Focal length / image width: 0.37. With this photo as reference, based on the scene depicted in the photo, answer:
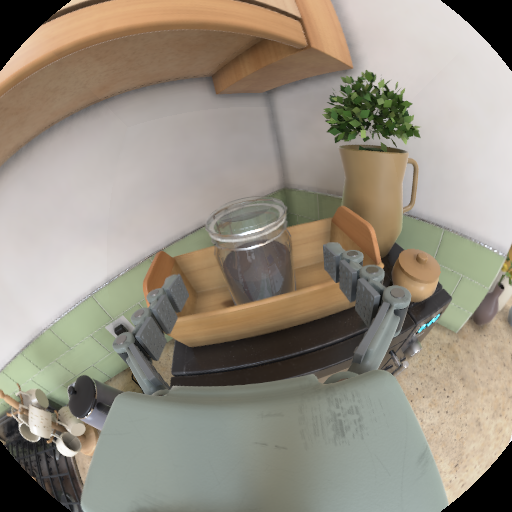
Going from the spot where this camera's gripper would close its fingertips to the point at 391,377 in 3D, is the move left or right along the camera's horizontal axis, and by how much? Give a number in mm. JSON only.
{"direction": "right", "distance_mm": 35}

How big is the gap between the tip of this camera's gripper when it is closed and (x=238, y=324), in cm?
10.3

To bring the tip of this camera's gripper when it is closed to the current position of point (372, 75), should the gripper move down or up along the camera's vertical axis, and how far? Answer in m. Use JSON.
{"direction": "up", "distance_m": 0.290}

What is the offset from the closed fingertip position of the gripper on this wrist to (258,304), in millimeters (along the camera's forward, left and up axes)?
(49, -6, -39)

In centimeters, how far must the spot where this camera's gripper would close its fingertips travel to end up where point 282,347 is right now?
14.4

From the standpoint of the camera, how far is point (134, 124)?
0.31m

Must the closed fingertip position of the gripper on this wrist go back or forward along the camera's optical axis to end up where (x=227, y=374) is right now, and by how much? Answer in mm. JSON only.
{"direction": "forward", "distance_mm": 66}

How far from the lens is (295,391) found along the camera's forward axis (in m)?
0.04

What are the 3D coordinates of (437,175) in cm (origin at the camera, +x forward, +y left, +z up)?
(26.2, -41.1, 18.2)

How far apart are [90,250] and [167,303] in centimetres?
41.8

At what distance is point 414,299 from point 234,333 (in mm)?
278

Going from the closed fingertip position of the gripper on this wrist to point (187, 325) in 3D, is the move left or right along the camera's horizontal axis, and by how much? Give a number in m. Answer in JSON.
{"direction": "left", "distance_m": 0.078}

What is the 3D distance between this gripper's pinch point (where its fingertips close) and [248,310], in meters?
0.07

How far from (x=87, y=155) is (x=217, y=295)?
1.436 ft

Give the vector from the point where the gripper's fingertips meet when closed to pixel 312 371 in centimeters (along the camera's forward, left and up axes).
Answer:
(4.9, -7.3, -13.0)

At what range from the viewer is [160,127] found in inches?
13.91

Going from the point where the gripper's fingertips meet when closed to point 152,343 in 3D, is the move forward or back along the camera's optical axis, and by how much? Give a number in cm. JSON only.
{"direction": "back", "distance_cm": 5.7}

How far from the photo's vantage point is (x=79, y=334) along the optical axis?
35.4 centimetres

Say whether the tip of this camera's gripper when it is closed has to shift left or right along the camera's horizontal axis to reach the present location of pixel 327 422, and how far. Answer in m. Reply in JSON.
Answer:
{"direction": "right", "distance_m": 0.018}

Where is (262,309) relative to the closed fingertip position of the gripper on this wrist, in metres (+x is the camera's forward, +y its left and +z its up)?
(0.056, -0.010, -0.047)
